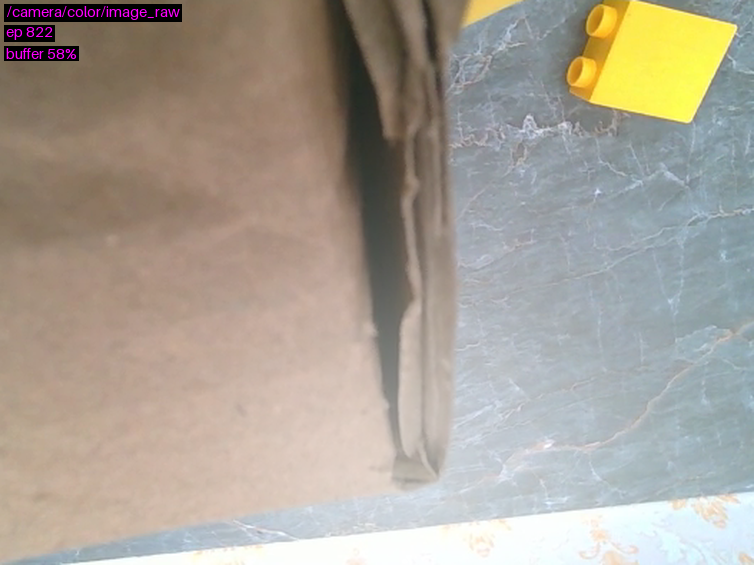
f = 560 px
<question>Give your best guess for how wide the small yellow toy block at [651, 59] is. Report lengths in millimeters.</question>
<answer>about 42 mm</answer>
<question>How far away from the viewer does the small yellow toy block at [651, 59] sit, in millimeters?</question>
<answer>about 175 mm</answer>
